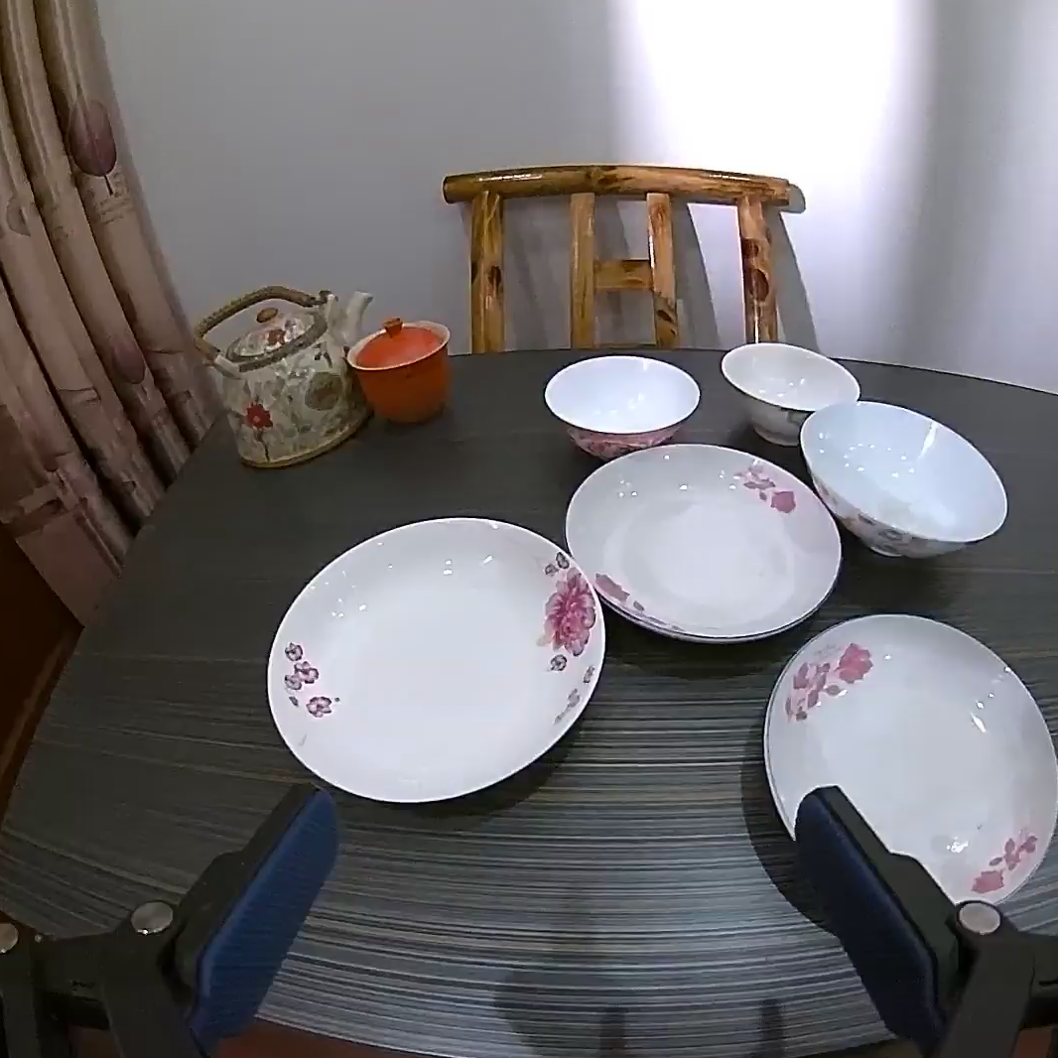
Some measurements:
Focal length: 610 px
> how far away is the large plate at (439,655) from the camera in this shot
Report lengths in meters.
0.340 m
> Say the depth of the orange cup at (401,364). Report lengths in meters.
0.441 m
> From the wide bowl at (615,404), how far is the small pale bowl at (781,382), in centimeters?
14.3 cm
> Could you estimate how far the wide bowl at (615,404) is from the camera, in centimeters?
46.2 cm
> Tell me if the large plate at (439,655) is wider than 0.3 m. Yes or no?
no
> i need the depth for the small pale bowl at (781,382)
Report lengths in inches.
18.1 in
